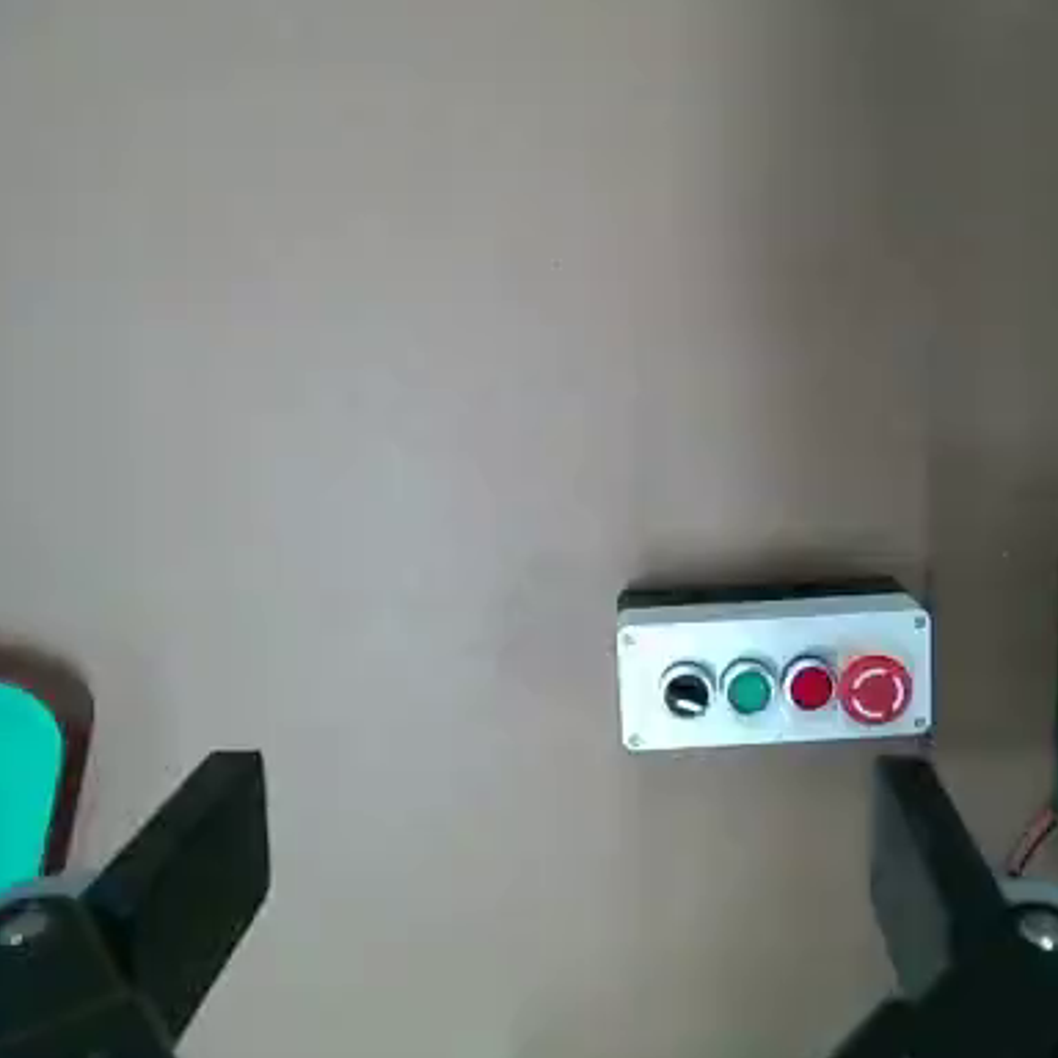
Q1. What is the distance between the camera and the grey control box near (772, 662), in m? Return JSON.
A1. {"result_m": 0.58}

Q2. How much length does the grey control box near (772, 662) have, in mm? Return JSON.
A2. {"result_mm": 170}

